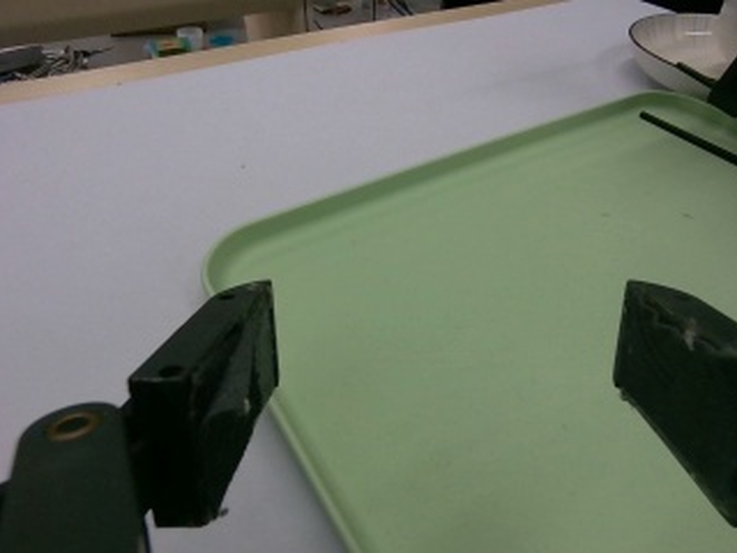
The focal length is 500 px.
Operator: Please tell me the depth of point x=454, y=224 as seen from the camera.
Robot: That's 27.0 centimeters.
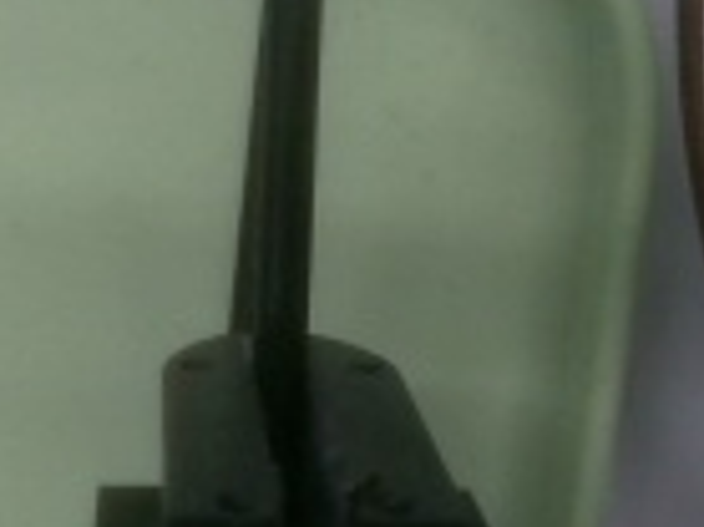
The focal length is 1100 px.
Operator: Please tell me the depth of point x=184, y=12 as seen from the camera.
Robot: That's 12.8 centimeters.
